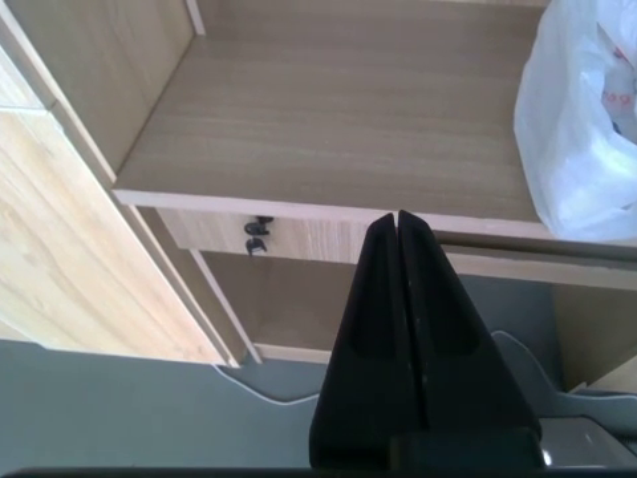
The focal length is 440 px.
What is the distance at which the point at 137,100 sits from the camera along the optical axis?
567 millimetres

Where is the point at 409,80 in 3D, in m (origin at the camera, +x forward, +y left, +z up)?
(0.618, -0.131, 0.227)

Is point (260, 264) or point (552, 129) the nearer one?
point (552, 129)

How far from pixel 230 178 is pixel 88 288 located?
0.408 meters

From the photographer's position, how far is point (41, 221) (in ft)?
1.989

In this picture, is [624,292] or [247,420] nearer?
[624,292]

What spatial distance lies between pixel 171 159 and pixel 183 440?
0.773 meters

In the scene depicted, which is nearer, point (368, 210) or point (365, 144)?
point (368, 210)

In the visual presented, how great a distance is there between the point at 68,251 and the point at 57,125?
0.891ft

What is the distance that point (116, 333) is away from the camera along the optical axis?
945mm

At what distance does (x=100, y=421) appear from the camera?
1086 millimetres

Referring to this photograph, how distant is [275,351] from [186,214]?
590 mm

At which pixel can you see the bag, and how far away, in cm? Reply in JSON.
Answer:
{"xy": [592, 120], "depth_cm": 37.0}

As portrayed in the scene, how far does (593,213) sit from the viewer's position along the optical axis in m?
0.408

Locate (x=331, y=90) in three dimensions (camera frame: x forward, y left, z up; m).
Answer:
(0.610, -0.019, 0.206)

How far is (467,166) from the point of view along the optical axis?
0.515m

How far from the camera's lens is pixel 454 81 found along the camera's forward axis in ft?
2.008

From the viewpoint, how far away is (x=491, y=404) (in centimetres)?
6.4
